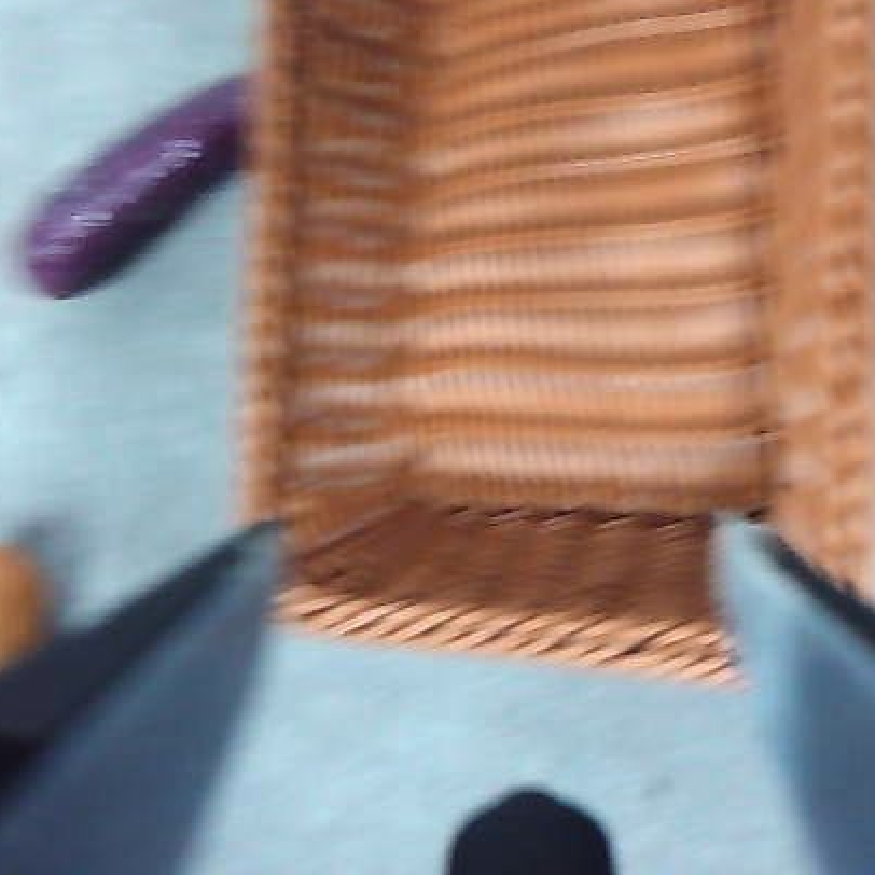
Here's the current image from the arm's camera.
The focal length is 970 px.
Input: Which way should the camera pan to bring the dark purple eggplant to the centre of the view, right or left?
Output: left
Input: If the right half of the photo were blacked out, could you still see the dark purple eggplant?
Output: yes
